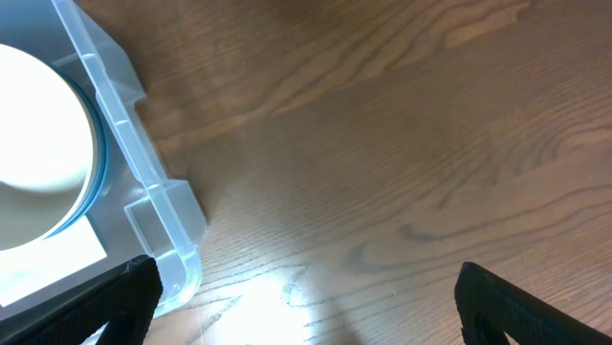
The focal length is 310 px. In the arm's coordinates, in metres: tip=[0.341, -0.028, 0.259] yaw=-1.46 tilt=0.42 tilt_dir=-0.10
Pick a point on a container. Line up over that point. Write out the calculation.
Container: pixel (145, 217)
Spot straight below the gripper: (283, 198)
Error right in the picture ~ -0.152 m
Error up in the picture ~ -0.020 m
Picture right, in the arm's axes = (cos(yaw), sin(yaw)) = (cos(-1.46), sin(-1.46)) = (0.111, -0.994)
Picture up, in the arm's axes = (-sin(yaw), cos(yaw)) = (0.994, 0.111)
Move = error right * picture right + error up * picture up = -0.152 * (0.111, -0.994) + (-0.020) * (0.994, 0.111) = (-0.037, 0.149) m
Target = tip + move = (0.341, -0.028) + (-0.037, 0.149) = (0.304, 0.121) m
Distance to move = sqrt((-0.037)**2 + 0.149**2) = 0.154 m
Already lined up (within 0.02 m)? 0.154 >= 0.02, so no
